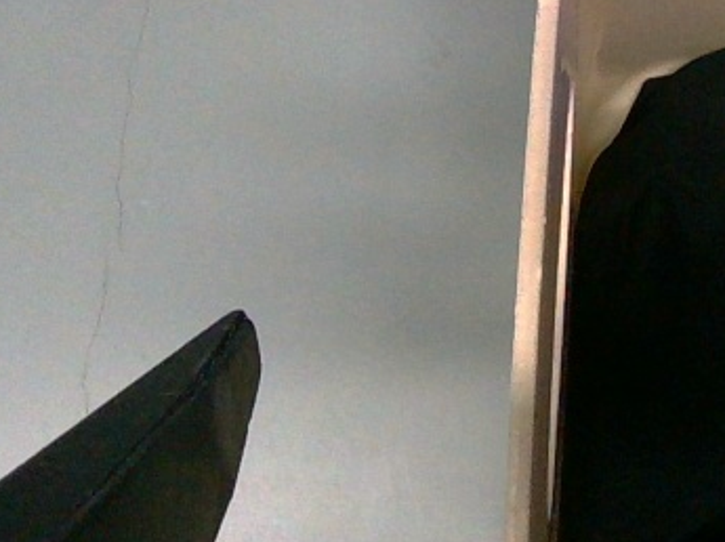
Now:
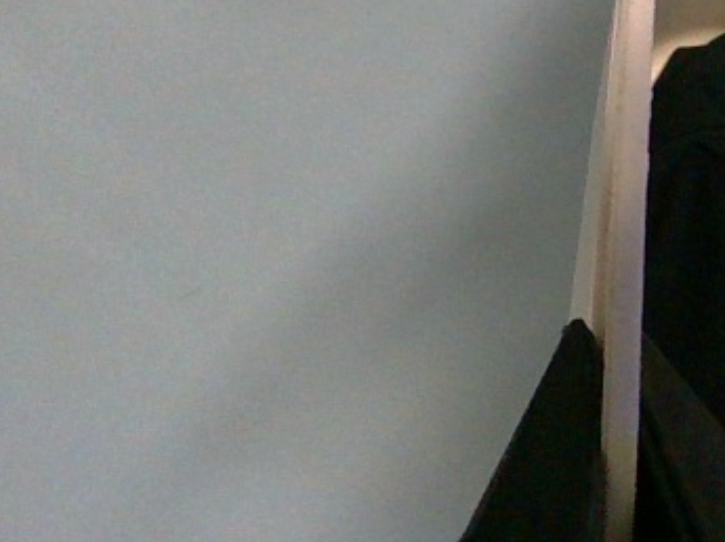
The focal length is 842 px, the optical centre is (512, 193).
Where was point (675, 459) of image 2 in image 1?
on the gripper
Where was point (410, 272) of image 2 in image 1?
[395, 215]
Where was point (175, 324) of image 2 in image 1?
[147, 286]
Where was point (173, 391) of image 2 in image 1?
[150, 357]
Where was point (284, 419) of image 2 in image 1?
[270, 378]
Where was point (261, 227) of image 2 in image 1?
[232, 178]
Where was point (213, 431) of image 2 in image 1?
hidden
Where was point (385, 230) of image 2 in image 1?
[365, 173]
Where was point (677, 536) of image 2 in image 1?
on the gripper
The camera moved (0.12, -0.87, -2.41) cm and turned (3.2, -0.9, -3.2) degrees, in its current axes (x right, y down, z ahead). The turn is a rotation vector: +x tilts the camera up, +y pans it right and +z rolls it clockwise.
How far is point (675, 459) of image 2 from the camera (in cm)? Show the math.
Same point in image 1: it moves with the camera, so can't triangulate
Estimated depth ≈ 7.3 cm
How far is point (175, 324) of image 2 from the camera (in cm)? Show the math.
Same point in image 1: (147, 286)
Lens distortion: small
Without the rotation = (147, 286) rotated by (-3.2, 0.9, 3.2) degrees = (154, 313)
Shift in x = 154 - 175 = -21 px
Pixels from centre = 154 - 512 = -358 px
Depth = (focal length * move right - pixels from centre * move ahead) / shift = (842 * 0.12 - (-358) * (-2.41)) / (-21) = (101.04 - 862.78) / (-21) = -761.74 / (-21) = 36.3 cm
